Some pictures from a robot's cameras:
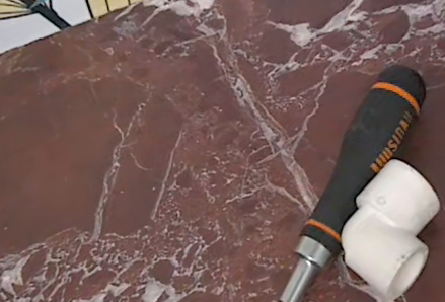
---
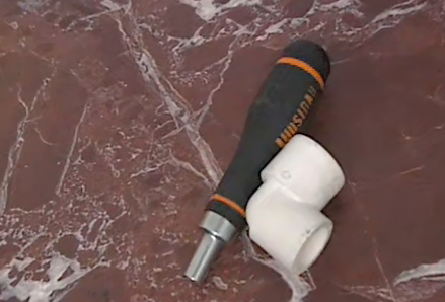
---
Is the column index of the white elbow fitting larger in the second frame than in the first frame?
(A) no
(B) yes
(A)
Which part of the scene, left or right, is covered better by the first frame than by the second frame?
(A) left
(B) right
(A)
